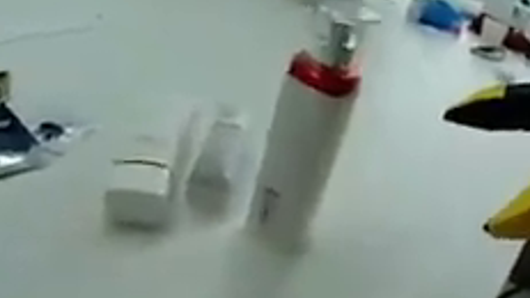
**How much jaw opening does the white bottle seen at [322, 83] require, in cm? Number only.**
4

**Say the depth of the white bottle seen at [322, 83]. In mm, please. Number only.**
266

